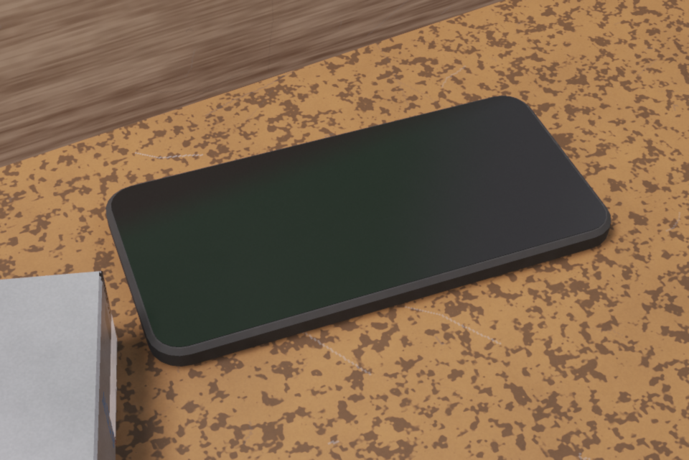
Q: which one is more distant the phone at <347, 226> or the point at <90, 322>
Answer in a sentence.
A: The phone at <347, 226> is the more distant one.
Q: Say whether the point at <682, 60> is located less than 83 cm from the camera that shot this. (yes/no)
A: yes
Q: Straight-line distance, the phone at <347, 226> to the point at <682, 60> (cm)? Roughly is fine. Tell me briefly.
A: Roughly 16 cm.
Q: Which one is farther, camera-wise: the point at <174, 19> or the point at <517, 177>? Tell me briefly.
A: Looks like the point at <174, 19>.
